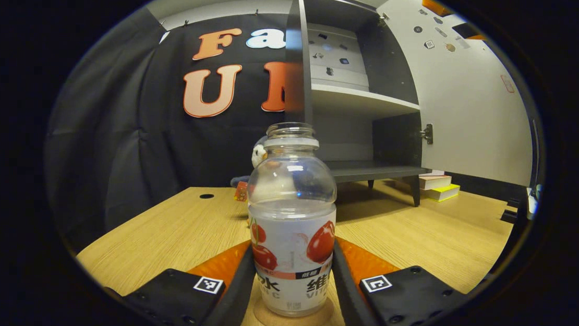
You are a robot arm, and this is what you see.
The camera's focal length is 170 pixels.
### Find which of the table located at 167,229 and the spot at pixel 324,249 lies farther from the camera.
the table located at 167,229

### Range to the dark cabinet located at 366,100, in centimeters?
33.4 cm

### Is the spot at pixel 351,117 or the spot at pixel 291,192 the nearer one?
the spot at pixel 291,192

### How far is the spot at pixel 286,276 from the dark cabinet located at 366,100, in centimeters?
39.6 cm

### Where along the depth axis is the spot at pixel 202,223, counting from the camera, in centimeters?
34.0 cm

### How far apart are the table located at 167,229 and the spot at pixel 291,192 in real space, point to point, in centimeters?
36.3 cm

### distance from camera to the spot at pixel 286,276, in centimeters?
8.8 cm

